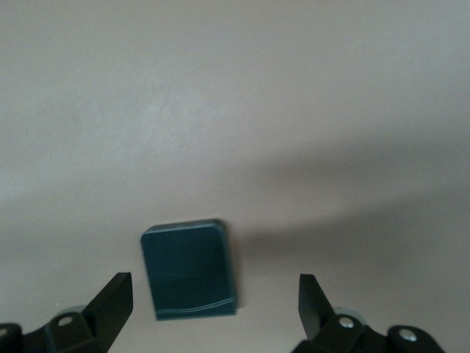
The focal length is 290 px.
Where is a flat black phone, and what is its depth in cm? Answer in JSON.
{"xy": [189, 271], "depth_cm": 23.9}
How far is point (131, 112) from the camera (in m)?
0.240
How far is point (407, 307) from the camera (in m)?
0.243
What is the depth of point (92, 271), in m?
0.262
